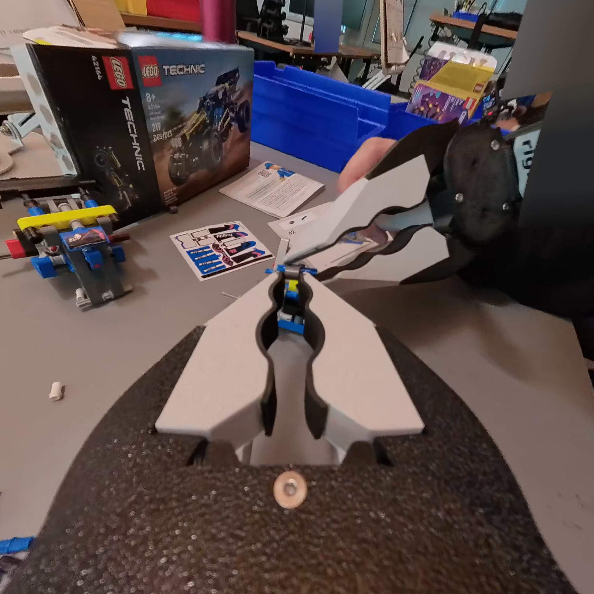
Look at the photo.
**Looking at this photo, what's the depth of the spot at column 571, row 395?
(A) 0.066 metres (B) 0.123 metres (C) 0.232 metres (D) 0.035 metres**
(C)

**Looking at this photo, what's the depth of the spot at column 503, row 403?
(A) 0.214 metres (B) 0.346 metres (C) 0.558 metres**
(A)

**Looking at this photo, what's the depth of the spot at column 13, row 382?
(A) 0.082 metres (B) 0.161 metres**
(B)

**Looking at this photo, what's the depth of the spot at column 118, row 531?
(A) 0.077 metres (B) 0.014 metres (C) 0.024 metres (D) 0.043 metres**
(D)

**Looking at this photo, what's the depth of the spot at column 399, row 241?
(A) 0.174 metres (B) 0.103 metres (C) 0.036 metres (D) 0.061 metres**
(A)

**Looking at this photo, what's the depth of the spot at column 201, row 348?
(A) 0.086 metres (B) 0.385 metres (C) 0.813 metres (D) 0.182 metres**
(A)

